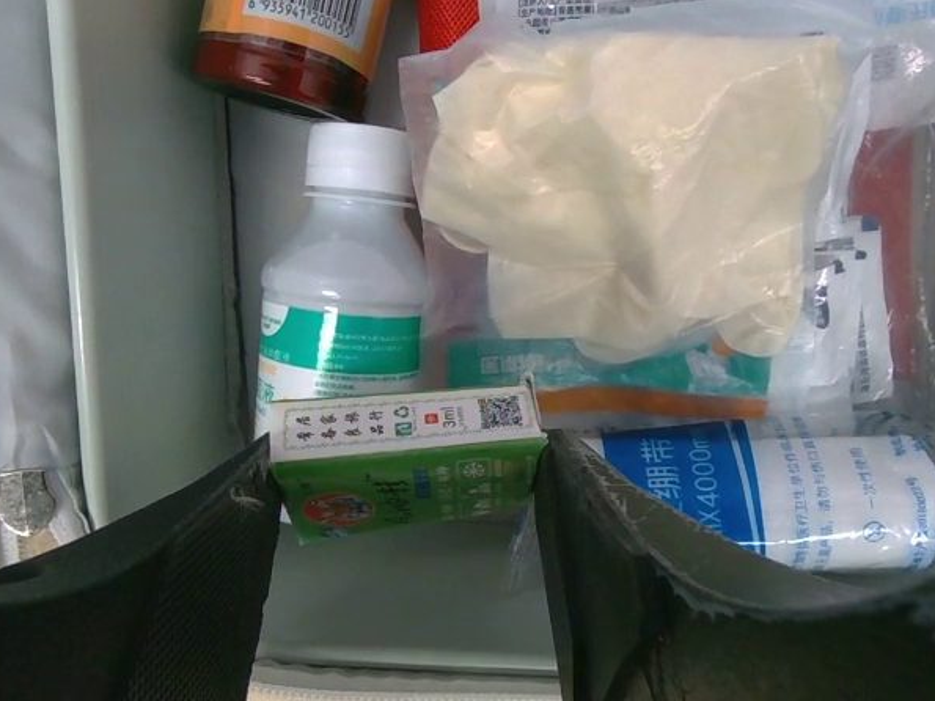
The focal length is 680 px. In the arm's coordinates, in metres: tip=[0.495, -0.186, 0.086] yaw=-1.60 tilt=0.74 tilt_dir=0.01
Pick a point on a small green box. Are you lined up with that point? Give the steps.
Small green box: pixel (409, 458)
Going straight down, the gripper lands at: (422, 444)
Offset right in the image ≈ 0.000 m
Offset up in the image ≈ 0.004 m
Image right, in the arm's axes = (cos(yaw), sin(yaw)) = (cos(-1.60), sin(-1.60)) = (-0.029, -1.000)
Image up, in the arm's axes = (-sin(yaw), cos(yaw)) = (1.000, -0.029)
Move = offset right × image right + offset up × image up = 0.000 × (-0.029, -1.000) + 0.004 × (1.000, -0.029) = (0.004, 0.000) m
Goal = tip + move = (0.495, -0.186) + (0.004, 0.000) = (0.499, -0.186) m
Distance to move = √(0.004² + 0.000²) = 0.004 m
Lined up (within 0.02 m)? 0.004 < 0.02, so yes
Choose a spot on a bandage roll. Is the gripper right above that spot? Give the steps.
Bandage roll: pixel (788, 488)
Going straight down, the gripper lands at: (422, 444)
Offset right in the image ≈ 0.081 m
Offset up in the image ≈ -0.011 m
Image right, in the arm's axes = (cos(yaw), sin(yaw)) = (cos(-1.60), sin(-1.60)) = (-0.029, -1.000)
Image up, in the arm's axes = (-sin(yaw), cos(yaw)) = (1.000, -0.029)
Move = offset right × image right + offset up × image up = 0.081 × (-0.029, -1.000) + (-0.011) × (1.000, -0.029) = (-0.013, -0.081) m
Goal = tip + move = (0.495, -0.186) + (-0.013, -0.081) = (0.482, -0.267) m
Distance to move = √((-0.013)² + (-0.081)²) = 0.082 m
Lined up (within 0.02 m)? 0.082 ≥ 0.02, so no
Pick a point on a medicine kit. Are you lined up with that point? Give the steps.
Medicine kit: pixel (142, 244)
Going straight down, the gripper lands at: (422, 444)
Offset right in the image ≈ -0.064 m
Offset up in the image ≈ 0.043 m
Image right, in the arm's axes = (cos(yaw), sin(yaw)) = (cos(-1.60), sin(-1.60)) = (-0.029, -1.000)
Image up, in the arm's axes = (-sin(yaw), cos(yaw)) = (1.000, -0.029)
Move = offset right × image right + offset up × image up = -0.064 × (-0.029, -1.000) + 0.043 × (1.000, -0.029) = (0.045, 0.063) m
Goal = tip + move = (0.495, -0.186) + (0.045, 0.063) = (0.540, -0.123) m
Distance to move = √(0.045² + 0.063²) = 0.077 m
Lined up (within 0.02 m)? 0.077 ≥ 0.02, so no
